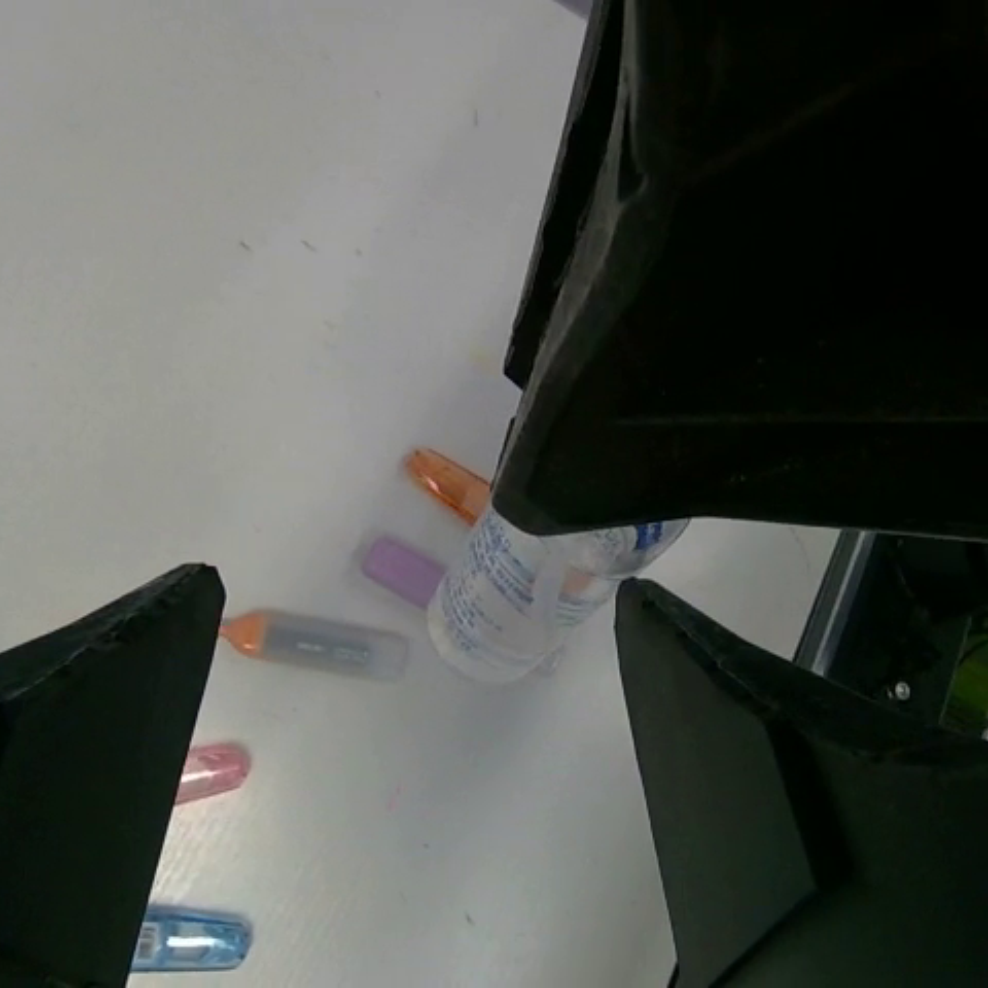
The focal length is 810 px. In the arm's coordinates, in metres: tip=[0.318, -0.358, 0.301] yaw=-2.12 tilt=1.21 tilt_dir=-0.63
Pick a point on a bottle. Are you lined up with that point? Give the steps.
Bottle: pixel (509, 593)
Where the gripper would land if it went straight down: (323, 701)
Error right in the picture: about 0.023 m
Error up in the picture: about 0.004 m
Picture right, in the arm's axes = (cos(yaw), sin(yaw)) = (cos(-2.12), sin(-2.12)) = (-0.522, -0.853)
Picture up, in the arm's axes = (-sin(yaw), cos(yaw)) = (0.853, -0.522)
Move = error right * picture right + error up * picture up = 0.023 * (-0.522, -0.853) + 0.004 * (0.853, -0.522) = (-0.009, -0.022) m
Goal = tip + move = (0.318, -0.358) + (-0.009, -0.022) = (0.309, -0.380) m
Distance to move = sqrt((-0.009)^2 + (-0.022)^2) = 0.024 m
Lined up (within 0.02 m)? 0.024 >= 0.02, so no
